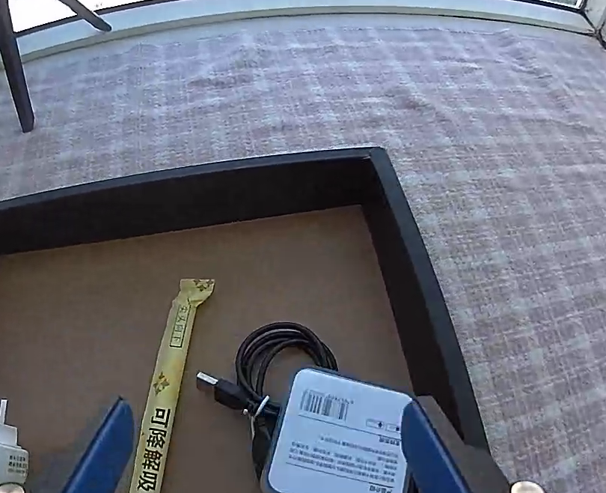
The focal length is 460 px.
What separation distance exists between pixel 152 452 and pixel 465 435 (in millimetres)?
160

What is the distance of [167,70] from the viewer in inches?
16.40

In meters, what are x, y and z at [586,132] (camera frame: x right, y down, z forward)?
(0.304, -0.126, 0.414)

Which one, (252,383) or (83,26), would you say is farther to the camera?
(83,26)

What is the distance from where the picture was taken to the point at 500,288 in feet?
0.989

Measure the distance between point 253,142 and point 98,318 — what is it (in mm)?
183

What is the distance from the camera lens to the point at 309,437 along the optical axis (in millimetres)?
194

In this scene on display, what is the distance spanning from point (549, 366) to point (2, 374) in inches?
14.14

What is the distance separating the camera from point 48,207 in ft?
0.885

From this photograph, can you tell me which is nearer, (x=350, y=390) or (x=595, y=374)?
(x=350, y=390)

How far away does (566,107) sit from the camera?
0.434 m

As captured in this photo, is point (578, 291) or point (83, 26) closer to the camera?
point (578, 291)

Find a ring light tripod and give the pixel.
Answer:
(4,6)

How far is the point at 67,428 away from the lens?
8.96 inches

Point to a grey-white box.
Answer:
[337,444]

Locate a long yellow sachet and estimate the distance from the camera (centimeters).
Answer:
(161, 433), 22.3 centimeters

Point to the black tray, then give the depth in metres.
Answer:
(153, 216), 0.296 metres

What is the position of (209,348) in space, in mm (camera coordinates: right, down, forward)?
(-55, 60, 263)

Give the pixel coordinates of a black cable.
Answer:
[271,348]

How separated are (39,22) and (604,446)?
26.64 inches

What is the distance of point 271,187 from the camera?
0.302 m

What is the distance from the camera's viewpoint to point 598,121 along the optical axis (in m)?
0.430
